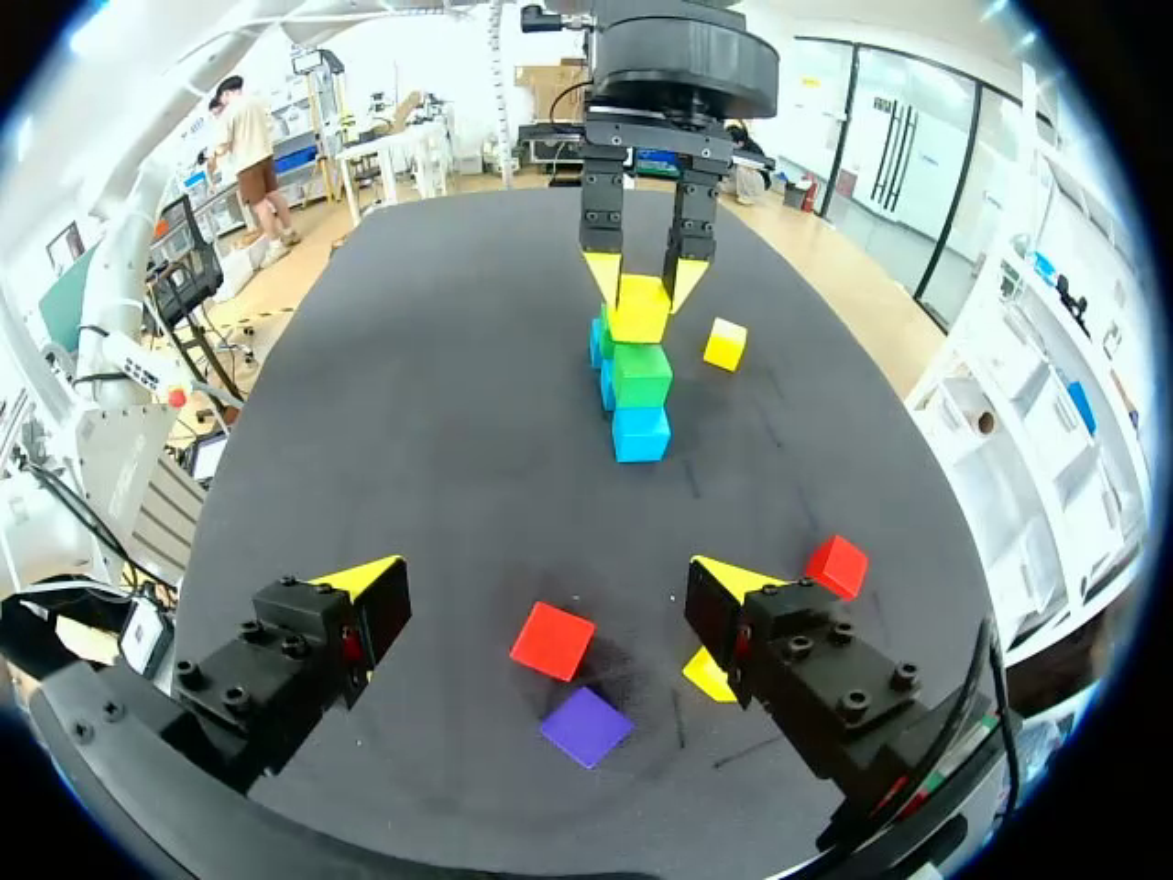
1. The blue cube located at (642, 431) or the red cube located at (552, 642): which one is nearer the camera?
the red cube
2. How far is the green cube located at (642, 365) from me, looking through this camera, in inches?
~9.0 in
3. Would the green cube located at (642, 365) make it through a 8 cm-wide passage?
yes
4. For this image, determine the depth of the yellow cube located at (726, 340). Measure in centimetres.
~29.9 cm
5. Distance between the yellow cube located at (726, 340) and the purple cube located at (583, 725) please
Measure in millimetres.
~292 mm
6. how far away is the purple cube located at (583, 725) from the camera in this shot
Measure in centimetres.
~13.0 cm
